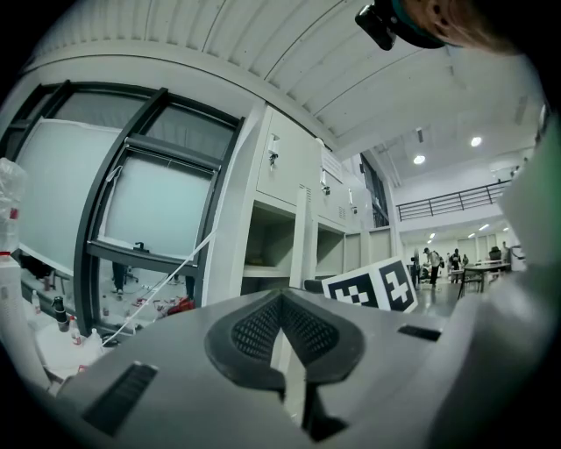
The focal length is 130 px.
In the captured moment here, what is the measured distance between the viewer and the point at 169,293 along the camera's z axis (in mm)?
850

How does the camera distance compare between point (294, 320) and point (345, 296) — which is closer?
point (294, 320)

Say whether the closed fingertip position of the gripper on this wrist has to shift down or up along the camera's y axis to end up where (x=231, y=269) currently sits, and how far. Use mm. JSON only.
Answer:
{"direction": "down", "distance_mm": 62}

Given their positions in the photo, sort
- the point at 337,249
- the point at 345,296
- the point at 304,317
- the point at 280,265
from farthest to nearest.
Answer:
1. the point at 337,249
2. the point at 280,265
3. the point at 345,296
4. the point at 304,317

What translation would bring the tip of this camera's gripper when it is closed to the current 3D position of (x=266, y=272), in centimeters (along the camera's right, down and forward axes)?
(-4.7, 8.6, 26.6)

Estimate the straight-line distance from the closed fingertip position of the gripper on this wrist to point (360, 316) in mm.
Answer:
63

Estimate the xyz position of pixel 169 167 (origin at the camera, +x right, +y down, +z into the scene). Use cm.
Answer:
(-88.4, -45.9, 84.3)

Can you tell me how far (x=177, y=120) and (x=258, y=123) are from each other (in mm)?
1181

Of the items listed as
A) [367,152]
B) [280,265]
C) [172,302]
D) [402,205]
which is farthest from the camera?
[402,205]

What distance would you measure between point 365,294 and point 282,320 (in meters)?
0.080

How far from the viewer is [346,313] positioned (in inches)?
2.58

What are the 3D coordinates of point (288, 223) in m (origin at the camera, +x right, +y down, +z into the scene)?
(0.047, -0.008, 0.654)

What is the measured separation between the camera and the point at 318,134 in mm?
1454

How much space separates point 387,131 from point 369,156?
12.294 feet

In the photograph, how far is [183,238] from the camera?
0.863 metres

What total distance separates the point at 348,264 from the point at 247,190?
0.606 metres

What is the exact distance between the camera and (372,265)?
107 millimetres

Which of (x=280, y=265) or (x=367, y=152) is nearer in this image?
(x=280, y=265)

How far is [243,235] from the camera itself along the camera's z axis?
35.0cm

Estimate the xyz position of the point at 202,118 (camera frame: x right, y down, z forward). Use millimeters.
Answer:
(-824, -1145, 1089)

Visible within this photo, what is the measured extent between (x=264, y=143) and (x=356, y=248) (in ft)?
2.068

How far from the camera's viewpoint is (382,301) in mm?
91

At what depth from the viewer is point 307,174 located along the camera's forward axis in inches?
21.61

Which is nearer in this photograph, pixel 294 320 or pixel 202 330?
pixel 202 330

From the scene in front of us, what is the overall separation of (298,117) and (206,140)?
103.0 cm

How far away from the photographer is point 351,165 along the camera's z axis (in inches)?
83.20

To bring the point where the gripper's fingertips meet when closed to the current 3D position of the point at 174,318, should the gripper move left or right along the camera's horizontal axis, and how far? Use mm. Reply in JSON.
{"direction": "left", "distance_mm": 68}
